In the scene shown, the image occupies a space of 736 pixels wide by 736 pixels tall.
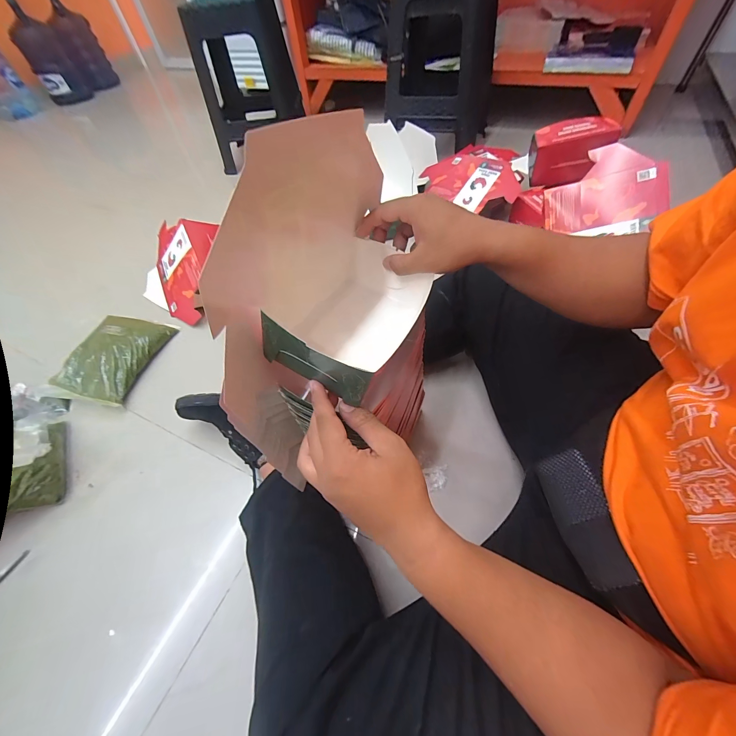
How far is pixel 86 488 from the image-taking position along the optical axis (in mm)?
564

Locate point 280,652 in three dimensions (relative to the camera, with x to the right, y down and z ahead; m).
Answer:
(-0.086, 0.280, 0.305)

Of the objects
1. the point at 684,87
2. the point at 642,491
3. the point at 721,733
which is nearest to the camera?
the point at 721,733

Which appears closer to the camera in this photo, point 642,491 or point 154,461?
point 642,491

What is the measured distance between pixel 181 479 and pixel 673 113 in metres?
2.411

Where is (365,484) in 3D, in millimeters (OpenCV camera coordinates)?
(-2, 91, 242)

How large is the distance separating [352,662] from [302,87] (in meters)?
2.384

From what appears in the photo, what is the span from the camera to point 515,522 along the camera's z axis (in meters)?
0.417

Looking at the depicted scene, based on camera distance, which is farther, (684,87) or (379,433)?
(684,87)

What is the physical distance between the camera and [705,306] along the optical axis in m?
0.236

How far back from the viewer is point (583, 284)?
0.340 metres

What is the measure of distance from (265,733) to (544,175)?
3.637ft

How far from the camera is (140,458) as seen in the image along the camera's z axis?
1.939 feet

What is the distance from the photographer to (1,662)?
1.475 ft

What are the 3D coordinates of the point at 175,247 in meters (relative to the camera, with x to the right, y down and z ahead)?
(-0.484, -0.302, 0.778)

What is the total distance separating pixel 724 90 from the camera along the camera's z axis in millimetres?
1350

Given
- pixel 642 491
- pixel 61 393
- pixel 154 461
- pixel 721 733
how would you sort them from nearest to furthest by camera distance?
pixel 721 733 < pixel 642 491 < pixel 154 461 < pixel 61 393

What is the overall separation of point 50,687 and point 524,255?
832 mm

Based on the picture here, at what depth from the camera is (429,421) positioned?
573 mm

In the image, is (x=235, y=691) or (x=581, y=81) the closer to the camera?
(x=235, y=691)

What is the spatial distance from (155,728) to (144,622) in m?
0.128

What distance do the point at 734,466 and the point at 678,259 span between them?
0.705ft

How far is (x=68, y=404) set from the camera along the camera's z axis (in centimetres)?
65.8
